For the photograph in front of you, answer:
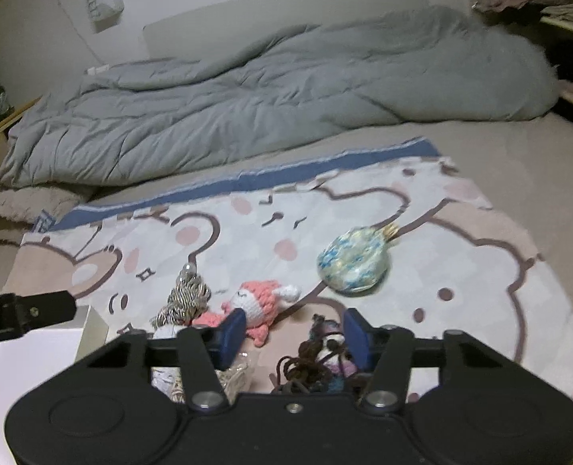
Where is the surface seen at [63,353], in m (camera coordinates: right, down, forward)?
(-0.330, 0.174, 0.318)

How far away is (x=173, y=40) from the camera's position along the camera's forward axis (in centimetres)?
91.5

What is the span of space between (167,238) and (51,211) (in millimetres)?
427

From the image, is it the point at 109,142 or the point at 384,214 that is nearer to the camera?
the point at 384,214

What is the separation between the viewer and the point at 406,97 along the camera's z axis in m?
0.65

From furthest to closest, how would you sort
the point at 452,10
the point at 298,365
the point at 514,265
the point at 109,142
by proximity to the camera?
the point at 452,10 > the point at 109,142 > the point at 514,265 > the point at 298,365

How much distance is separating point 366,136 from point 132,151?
0.57 metres

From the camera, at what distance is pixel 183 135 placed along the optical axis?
65.3 centimetres

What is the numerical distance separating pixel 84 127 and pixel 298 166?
592 mm

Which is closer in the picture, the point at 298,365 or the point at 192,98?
the point at 298,365

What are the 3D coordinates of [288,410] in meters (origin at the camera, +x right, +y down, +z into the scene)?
(0.000, 0.036, 0.053)

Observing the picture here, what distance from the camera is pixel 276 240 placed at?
1.406ft

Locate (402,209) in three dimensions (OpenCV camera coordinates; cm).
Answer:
(17.6, -3.6, 42.7)

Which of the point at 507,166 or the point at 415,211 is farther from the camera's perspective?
the point at 507,166

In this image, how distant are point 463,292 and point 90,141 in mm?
831

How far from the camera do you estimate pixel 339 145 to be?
0.64 metres

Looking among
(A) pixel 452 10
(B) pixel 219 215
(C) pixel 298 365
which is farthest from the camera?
(A) pixel 452 10

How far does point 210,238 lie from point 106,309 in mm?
201

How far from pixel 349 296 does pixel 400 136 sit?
1.513ft

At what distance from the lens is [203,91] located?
0.78m

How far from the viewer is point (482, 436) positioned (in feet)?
0.12

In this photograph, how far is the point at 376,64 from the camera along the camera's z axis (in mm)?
696

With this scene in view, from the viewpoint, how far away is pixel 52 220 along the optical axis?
1.864 feet
